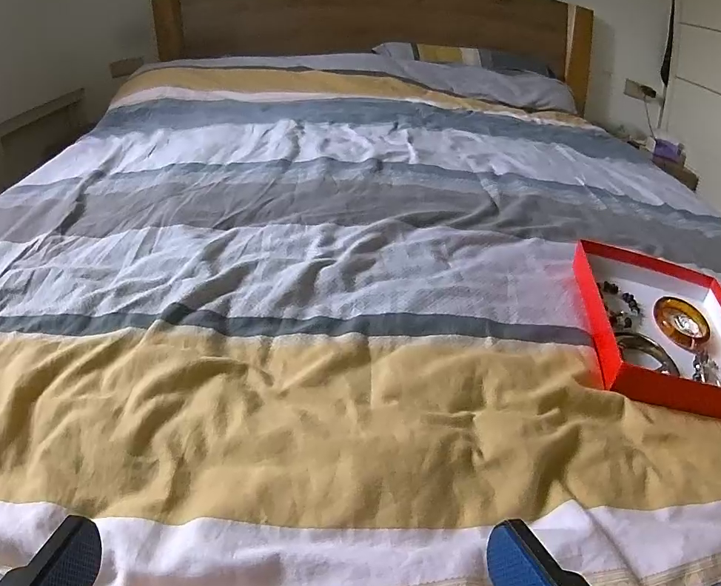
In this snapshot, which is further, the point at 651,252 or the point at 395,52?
the point at 395,52

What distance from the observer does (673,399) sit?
324mm

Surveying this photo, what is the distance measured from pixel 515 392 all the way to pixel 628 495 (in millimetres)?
115

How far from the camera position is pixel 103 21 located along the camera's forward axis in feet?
5.297

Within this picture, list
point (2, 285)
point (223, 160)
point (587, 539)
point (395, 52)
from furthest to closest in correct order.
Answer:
point (395, 52)
point (223, 160)
point (2, 285)
point (587, 539)

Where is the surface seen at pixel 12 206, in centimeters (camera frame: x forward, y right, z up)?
(64.3, -61.1, 19.4)

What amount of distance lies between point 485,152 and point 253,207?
546mm

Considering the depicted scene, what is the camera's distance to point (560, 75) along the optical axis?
1.740 metres

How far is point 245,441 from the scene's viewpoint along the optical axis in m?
0.270

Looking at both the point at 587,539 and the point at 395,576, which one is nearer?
the point at 395,576

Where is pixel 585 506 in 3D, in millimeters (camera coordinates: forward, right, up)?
(244, 150, -126)

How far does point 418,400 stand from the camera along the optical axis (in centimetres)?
30.7

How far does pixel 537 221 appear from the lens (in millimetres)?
601

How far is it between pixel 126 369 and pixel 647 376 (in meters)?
0.423

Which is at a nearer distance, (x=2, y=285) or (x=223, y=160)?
(x=2, y=285)

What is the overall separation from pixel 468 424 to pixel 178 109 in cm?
126.5

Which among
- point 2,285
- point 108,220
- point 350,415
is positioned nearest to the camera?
point 350,415

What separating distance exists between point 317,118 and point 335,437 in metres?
0.966

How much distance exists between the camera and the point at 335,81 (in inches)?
55.75

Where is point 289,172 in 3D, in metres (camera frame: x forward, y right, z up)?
(0.702, -0.107, 0.194)

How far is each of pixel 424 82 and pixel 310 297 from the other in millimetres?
1378

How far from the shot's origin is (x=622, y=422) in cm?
31.2

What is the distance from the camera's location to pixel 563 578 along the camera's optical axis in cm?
7.5
